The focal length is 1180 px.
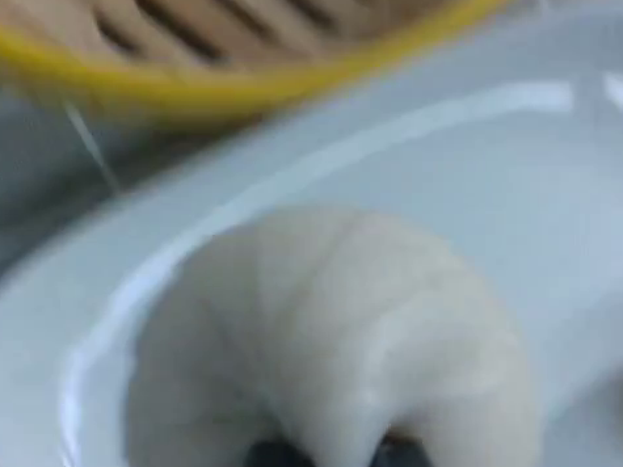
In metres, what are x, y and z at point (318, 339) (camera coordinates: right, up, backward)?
(0.001, -0.009, -0.105)

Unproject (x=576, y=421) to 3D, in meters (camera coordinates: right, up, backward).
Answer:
(0.080, -0.057, -0.361)

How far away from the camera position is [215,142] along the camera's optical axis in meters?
0.34

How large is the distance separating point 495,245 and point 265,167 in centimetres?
7.5

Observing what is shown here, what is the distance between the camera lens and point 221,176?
0.33 m

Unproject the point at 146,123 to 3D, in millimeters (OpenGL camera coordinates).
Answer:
(-48, 32, -343)

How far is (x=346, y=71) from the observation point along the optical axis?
0.29 metres

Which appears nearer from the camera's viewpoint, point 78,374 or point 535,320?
point 78,374

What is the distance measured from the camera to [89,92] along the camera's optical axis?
0.930 feet

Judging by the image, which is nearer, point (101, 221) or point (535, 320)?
point (101, 221)

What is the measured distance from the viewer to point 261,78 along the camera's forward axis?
0.28 metres

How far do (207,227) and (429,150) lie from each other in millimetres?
71

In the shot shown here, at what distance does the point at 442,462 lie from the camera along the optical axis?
114 mm

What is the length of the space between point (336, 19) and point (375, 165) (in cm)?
4.7

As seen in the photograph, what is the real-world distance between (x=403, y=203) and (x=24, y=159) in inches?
4.37

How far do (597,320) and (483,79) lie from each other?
0.268ft

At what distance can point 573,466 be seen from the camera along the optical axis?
361 mm

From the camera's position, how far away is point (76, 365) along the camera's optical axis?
32.9 centimetres

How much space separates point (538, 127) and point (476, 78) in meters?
0.03

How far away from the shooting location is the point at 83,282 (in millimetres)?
324
